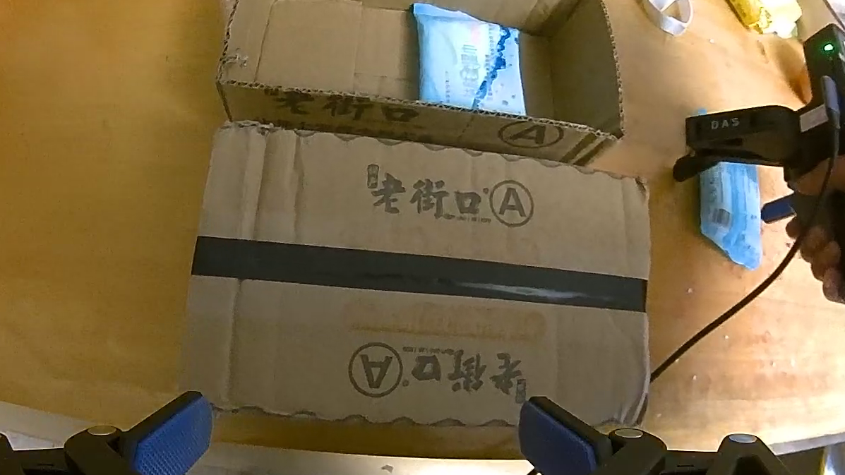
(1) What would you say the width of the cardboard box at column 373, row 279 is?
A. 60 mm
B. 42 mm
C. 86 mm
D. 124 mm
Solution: D
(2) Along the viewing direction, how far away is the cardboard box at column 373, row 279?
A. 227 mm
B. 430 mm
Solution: A
